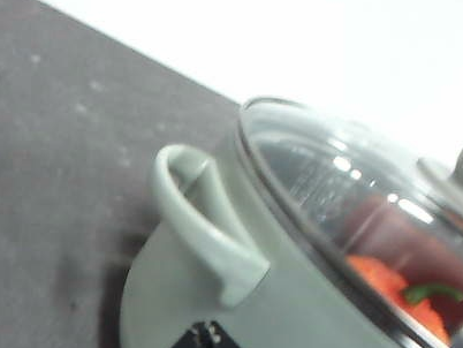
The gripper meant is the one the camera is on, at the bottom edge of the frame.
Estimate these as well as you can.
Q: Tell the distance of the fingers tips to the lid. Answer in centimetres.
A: 23.6
